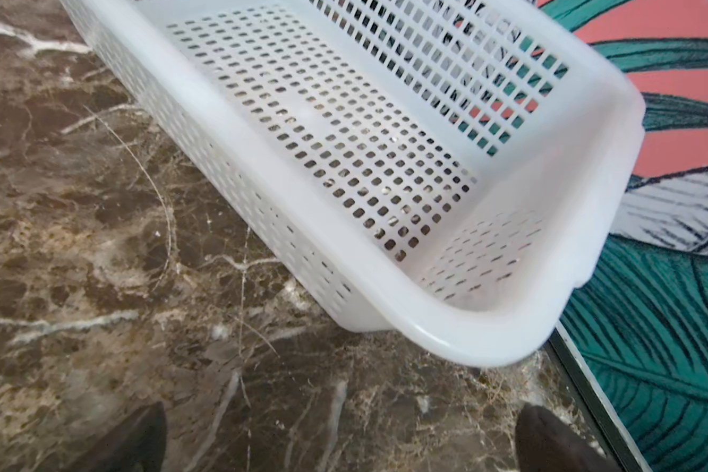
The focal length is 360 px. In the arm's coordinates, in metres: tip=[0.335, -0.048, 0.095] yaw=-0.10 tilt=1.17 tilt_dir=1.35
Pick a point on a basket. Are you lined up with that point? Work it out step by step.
Basket: at (457, 331)
Going straight down, the gripper lands at: (288, 465)
Error right in the picture ≈ 0.032 m
Error up in the picture ≈ 0.021 m
Picture right, in the arm's axes = (cos(yaw), sin(yaw)) = (cos(-0.10), sin(-0.10)) = (0.995, -0.100)
Picture up, in the arm's axes = (-sin(yaw), cos(yaw)) = (0.100, 0.995)
Move = error right × picture right + error up × picture up = 0.032 × (0.995, -0.100) + 0.021 × (0.100, 0.995) = (0.034, 0.018) m
Target = tip + move = (0.335, -0.048) + (0.034, 0.018) = (0.369, -0.030) m
Distance to move = √(0.034² + 0.018²) = 0.038 m
Lined up (within 0.02 m)? 0.038 ≥ 0.02, so no
